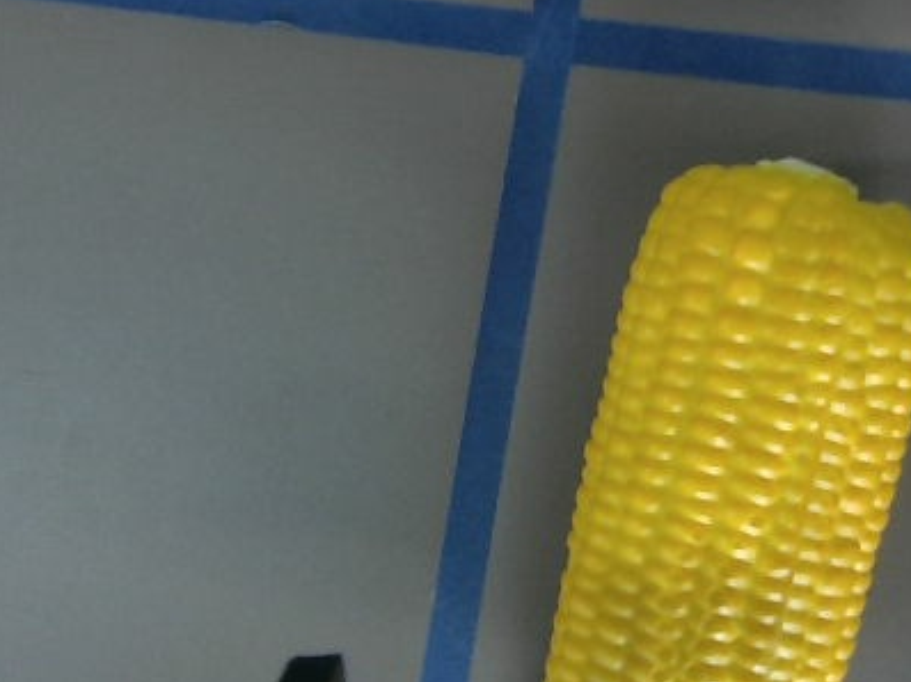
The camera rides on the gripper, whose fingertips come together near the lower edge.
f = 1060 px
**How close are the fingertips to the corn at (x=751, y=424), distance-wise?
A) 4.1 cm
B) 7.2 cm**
A) 4.1 cm

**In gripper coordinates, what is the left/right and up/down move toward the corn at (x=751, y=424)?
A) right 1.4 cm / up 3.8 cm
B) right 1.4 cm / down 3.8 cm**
A) right 1.4 cm / up 3.8 cm

